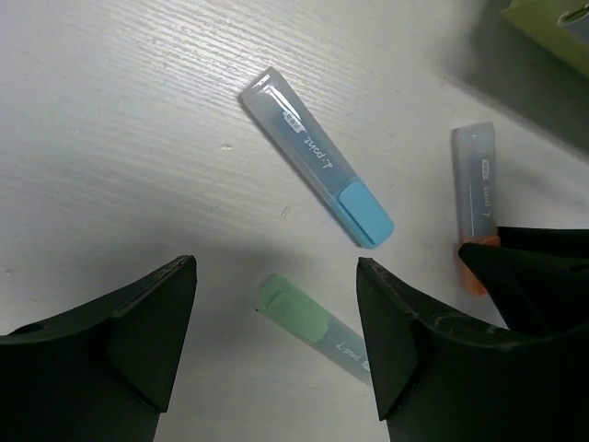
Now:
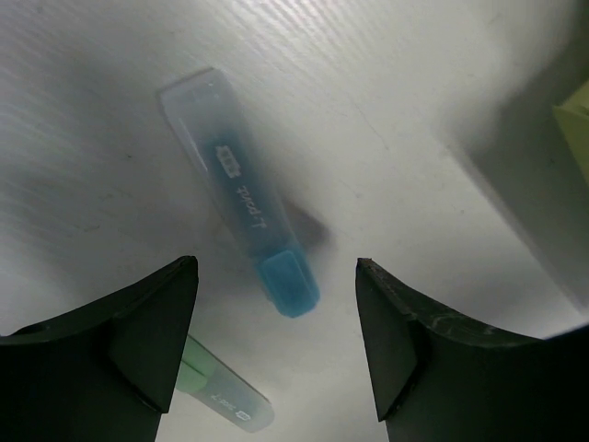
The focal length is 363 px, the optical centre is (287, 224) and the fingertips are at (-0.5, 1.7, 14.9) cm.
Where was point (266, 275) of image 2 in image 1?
[344, 208]
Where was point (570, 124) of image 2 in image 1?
[521, 15]
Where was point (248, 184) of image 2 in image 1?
[311, 137]
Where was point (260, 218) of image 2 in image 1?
[327, 160]
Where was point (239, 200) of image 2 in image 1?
[307, 148]
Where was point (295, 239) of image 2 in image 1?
[357, 175]
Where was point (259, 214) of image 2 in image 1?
[324, 156]
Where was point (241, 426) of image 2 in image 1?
[364, 380]
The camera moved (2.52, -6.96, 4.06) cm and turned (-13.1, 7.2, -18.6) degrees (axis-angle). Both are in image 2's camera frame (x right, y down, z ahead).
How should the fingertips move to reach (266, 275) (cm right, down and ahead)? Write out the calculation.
In image 1: (344, 208)
Lens distortion: small
With the camera's turn undone = (344, 208) rotated by (13.1, -7.2, 18.6) degrees = (315, 137)
Shift in y = 137 - 275 = -138 px
Pixels from centre = 137 - 224 = -87 px
Depth = (focal length · move down - pixels from centre · move ahead) / shift = (363 · (-6.96) - (-87) · 4.06) / (-138) = (-2526.48 - (-353.22)) / (-138) = -2173.26 / (-138) = 15.7 cm
Right of the camera = (x - centre x) · depth / focal length = (266 - 287) · 15.7 / 363 = -0.9 cm
Down from the camera = (y - centre y) · depth / focal length = (275 - 224) · 15.7 / 363 = 2.2 cm
From the fingertips = (right, down, depth) - fingertips = (-0.9, 2.2, 15.7) - (-0.5, 1.7, 14.9) = (-0.4, 0.5, 0.8) cm
Would closing now pinch that exact spot? maybe
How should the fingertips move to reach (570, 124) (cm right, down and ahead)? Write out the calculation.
In image 1: (521, 15)
Lens distortion: small
With the camera's turn undone = (521, 15) rotated by (13.1, -7.2, 18.6) degrees = (558, 3)
Shift in y = 3 - 124 = -121 px
Pixels from centre = 3 - 224 = -221 px
Depth = (focal length · move down - pixels from centre · move ahead) / shift = (363 · (-6.96) - (-221) · 4.06) / (-121) = (-2526.48 - (-897.26)) / (-121) = -1629.22 / (-121) = 13.5 cm
Right of the camera ≈ 10.7 cm
Down from the camera ≈ -3.8 cm
From the fingertips = (right, down, depth) - fingertips = (10.7, -3.8, 13.5) - (-0.5, 1.7, 14.9) = (11.2, -5.5, -1.4) cm
Would closing now pinch that exact spot? no
